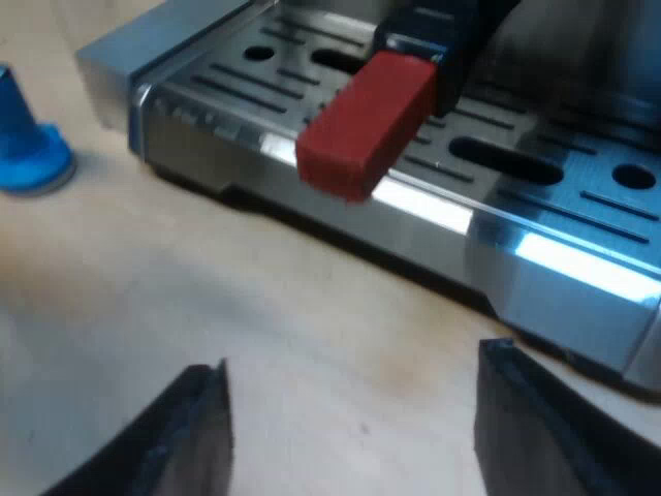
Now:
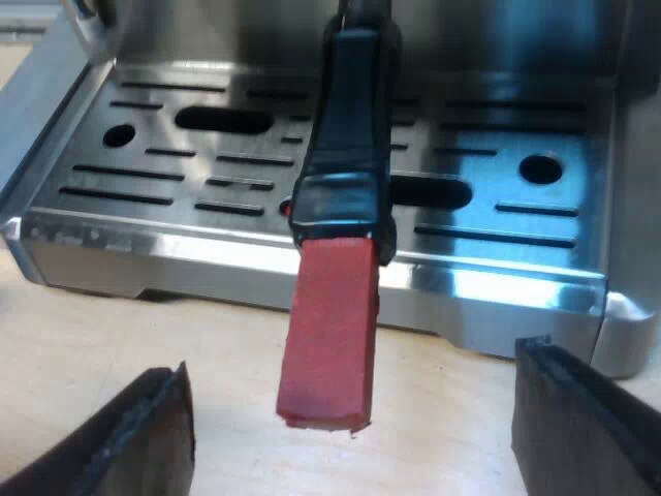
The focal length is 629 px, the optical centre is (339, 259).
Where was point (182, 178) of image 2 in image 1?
[300, 97]
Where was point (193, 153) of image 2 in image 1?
[317, 82]
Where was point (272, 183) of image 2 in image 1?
hidden
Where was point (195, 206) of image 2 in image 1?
[305, 119]
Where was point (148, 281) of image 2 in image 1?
[237, 177]
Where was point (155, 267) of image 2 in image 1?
[251, 162]
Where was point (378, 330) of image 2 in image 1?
[423, 289]
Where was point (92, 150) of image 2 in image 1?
[232, 57]
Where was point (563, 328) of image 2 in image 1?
[612, 313]
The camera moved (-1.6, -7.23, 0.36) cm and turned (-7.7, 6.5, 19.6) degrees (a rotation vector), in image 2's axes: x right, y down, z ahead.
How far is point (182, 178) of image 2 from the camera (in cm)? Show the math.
Match in image 1: (300, 97)
Lens distortion: small
Without the rotation = (300, 97) rotated by (7.7, -6.5, -19.6) degrees = (155, 38)
Shift in y = 38 - 178 = -140 px
Pixels from centre = 38 - 259 = -221 px
Depth = (focal length * move down - pixels from centre * move ahead) / shift = (629 * (-7.23) - (-221) * 0.36) / (-140) = (-4547.67 - (-79.56)) / (-140) = -4468.11 / (-140) = 31.9 cm
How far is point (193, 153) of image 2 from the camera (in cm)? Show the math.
Match in image 1: (317, 82)
Lens distortion: small
Without the rotation = (317, 82) rotated by (7.7, -6.5, -19.6) degrees = (166, 16)
Shift in y = 16 - 153 = -137 px
Pixels from centre = 16 - 259 = -243 px
Depth = (focal length * move down - pixels from centre * move ahead) / shift = (629 * (-7.23) - (-243) * 0.36) / (-137) = (-4547.67 - (-87.48)) / (-137) = -4460.19 / (-137) = 32.6 cm
